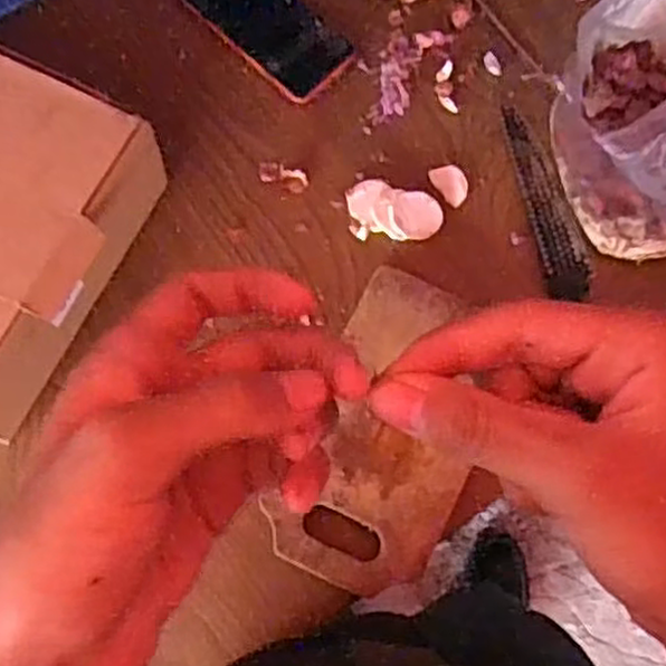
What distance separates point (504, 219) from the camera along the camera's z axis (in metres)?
0.731

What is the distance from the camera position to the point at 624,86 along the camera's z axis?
26.43 inches

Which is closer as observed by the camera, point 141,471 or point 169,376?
point 141,471

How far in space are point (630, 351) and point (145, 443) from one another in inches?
5.18

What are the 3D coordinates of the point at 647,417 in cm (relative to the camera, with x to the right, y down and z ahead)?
(8.3, 2.2, 22.1)

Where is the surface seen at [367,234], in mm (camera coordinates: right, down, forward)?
(29, -84, 716)

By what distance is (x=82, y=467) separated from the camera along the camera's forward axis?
0.200 meters

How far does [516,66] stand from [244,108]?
253mm

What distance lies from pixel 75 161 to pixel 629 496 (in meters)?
0.508

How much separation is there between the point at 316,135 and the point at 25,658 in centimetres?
60.6

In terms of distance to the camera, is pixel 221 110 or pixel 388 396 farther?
pixel 221 110

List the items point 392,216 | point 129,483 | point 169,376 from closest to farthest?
point 129,483, point 169,376, point 392,216

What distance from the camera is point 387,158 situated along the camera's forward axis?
74.3 cm

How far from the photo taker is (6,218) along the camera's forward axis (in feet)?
1.973

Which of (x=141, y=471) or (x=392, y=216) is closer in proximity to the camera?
(x=141, y=471)

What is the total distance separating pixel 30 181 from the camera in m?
0.610

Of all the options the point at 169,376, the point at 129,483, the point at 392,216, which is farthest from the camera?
the point at 392,216

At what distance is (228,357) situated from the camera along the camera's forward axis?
25.0 cm

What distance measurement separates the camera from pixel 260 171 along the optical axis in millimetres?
735

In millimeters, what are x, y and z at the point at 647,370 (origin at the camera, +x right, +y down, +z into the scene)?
(84, 10, 225)

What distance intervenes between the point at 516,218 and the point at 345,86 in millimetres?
194

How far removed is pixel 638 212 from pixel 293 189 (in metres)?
0.284

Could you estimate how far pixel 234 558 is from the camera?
63.2 cm
